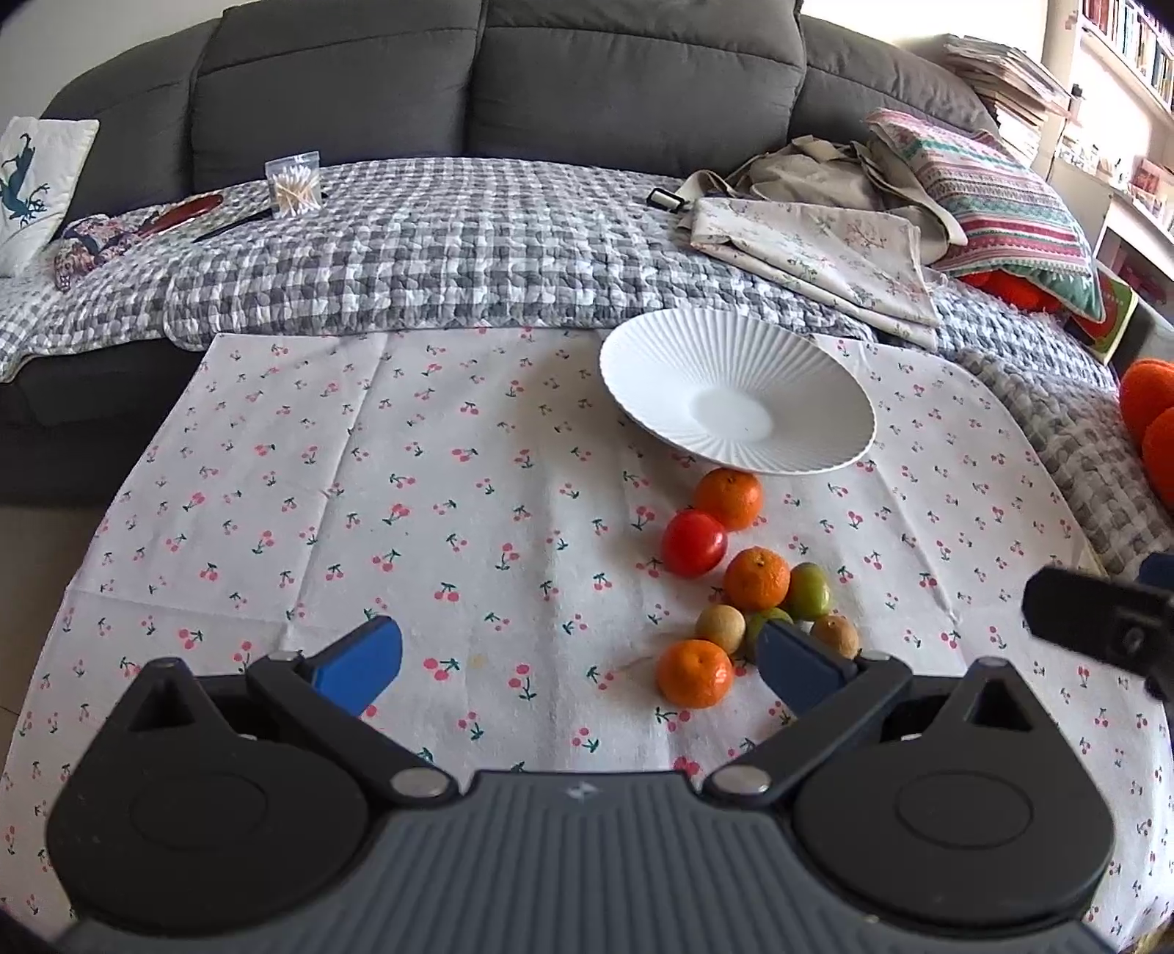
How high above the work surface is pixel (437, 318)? 0.016 m
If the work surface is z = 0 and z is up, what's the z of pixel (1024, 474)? 0.021 m
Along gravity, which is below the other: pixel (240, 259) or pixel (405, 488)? Pixel (405, 488)
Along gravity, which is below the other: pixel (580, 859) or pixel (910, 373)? Pixel (910, 373)
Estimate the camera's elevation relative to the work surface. 0.251 m
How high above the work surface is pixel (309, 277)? 0.052 m
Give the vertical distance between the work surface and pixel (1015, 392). 0.046 m
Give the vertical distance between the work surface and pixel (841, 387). 0.032 m
